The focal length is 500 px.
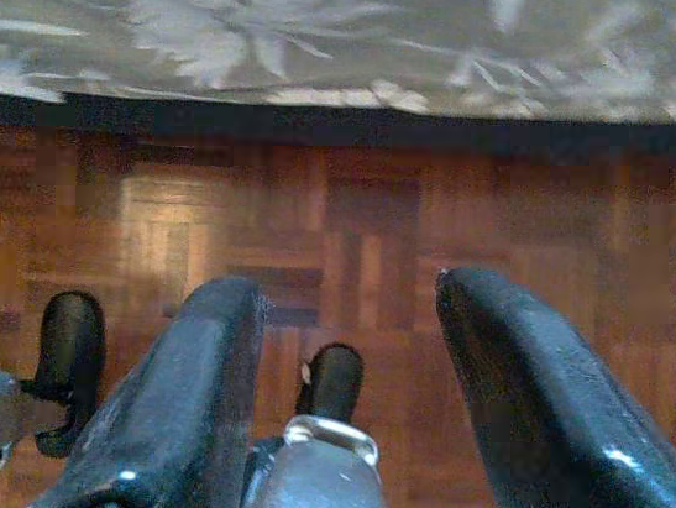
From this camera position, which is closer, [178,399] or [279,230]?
[178,399]

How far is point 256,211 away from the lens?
0.692 m

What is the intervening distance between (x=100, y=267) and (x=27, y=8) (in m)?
0.398

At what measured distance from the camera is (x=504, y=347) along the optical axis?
7.1 centimetres

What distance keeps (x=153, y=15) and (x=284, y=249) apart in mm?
384

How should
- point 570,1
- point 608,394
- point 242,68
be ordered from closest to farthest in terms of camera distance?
point 608,394 < point 570,1 < point 242,68

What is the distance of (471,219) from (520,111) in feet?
0.778

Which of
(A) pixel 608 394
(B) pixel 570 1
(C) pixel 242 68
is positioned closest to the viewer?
(A) pixel 608 394

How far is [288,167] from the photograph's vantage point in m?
0.695

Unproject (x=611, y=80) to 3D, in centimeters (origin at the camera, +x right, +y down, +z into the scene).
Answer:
(24.6, -15.6, 44.2)

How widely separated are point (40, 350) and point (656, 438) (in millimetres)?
747

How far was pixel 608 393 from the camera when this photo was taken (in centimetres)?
5.9

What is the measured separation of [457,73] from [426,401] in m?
0.459

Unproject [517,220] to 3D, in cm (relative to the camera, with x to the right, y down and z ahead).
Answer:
(25.9, -4.8, 71.4)

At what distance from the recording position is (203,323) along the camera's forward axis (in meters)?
0.073

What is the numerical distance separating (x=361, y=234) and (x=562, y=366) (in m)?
0.641

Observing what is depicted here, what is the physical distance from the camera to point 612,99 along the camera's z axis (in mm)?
471

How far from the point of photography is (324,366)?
0.674 meters

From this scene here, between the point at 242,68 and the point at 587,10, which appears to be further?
the point at 242,68

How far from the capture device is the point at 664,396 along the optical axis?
716mm

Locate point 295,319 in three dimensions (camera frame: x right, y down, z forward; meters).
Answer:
(-0.059, 0.092, 0.699)

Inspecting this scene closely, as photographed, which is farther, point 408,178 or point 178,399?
point 408,178

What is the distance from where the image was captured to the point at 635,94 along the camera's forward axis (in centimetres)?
46.5
